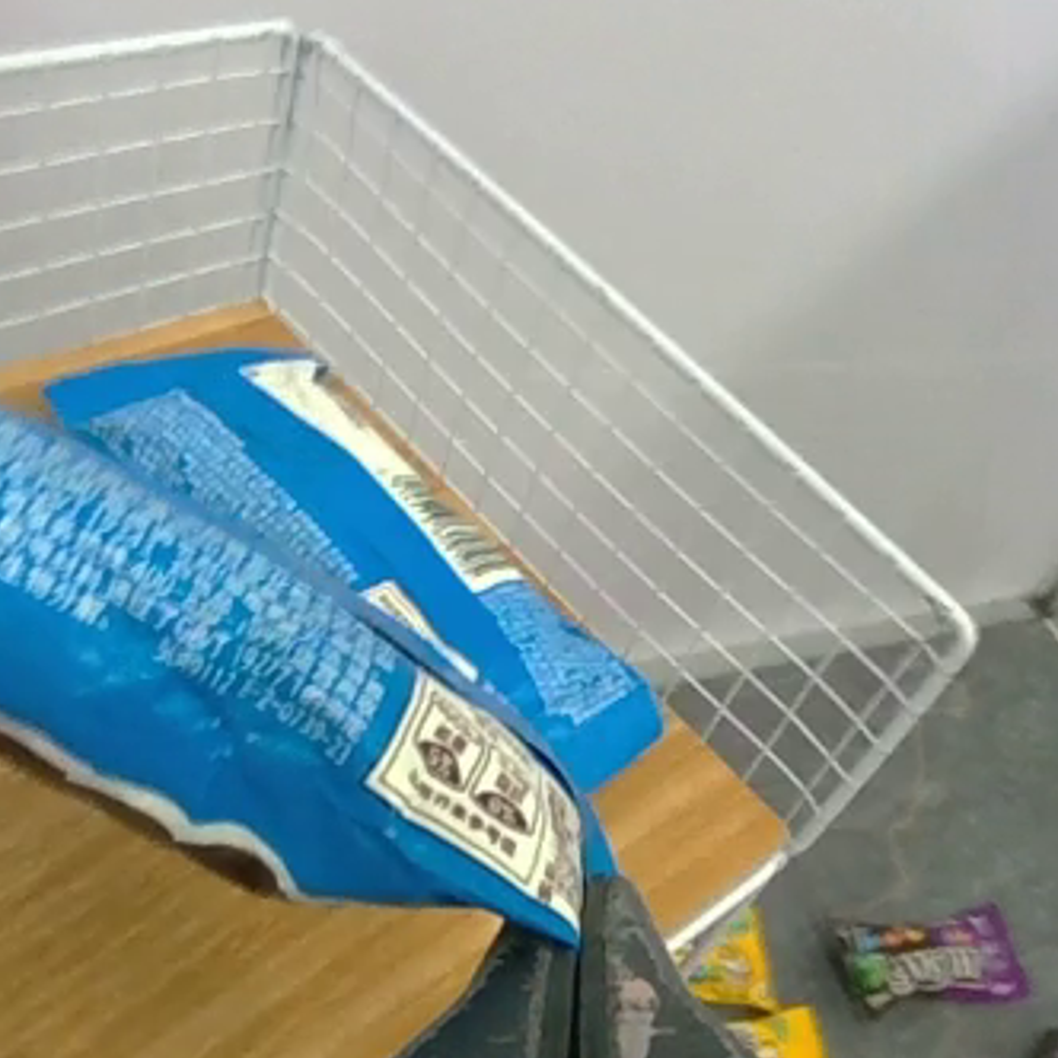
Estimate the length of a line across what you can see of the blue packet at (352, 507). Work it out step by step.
Actual span ~ 13.6 cm
Endpoints: (144, 361), (660, 724)
Apparent span = sqrt((660 - 144)**2 + (724 - 361)**2) = 631 px
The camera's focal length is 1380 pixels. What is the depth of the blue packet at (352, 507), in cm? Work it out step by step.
Depth = focal length * actual span / apparent span = 1380 * 13.6 / 631 = 29.7 cm
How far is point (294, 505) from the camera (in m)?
0.271
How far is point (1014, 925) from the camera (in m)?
0.867
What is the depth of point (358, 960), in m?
0.243
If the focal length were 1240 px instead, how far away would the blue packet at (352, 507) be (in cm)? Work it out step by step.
Depth = focal length * actual span / apparent span = 1240 * 13.6 / 631 = 26.7 cm
